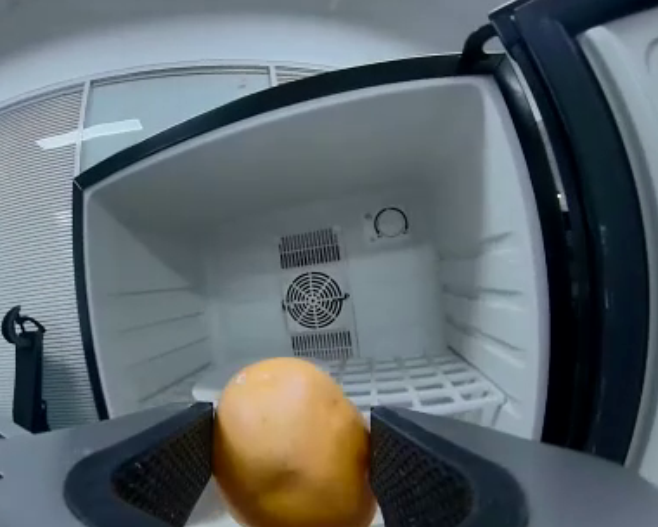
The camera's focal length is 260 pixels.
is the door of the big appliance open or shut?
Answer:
the door is open.
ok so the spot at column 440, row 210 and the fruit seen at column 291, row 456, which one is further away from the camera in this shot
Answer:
spot at column 440, row 210
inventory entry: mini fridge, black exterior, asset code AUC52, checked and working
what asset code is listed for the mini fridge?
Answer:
the asset code listed is AUC52.
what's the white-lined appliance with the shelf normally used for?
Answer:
keeping food and drinks cold
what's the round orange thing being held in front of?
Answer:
a mini fridge
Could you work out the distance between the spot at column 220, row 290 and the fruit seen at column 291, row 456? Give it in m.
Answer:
0.359
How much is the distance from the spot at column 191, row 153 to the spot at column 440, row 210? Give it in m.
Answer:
0.260
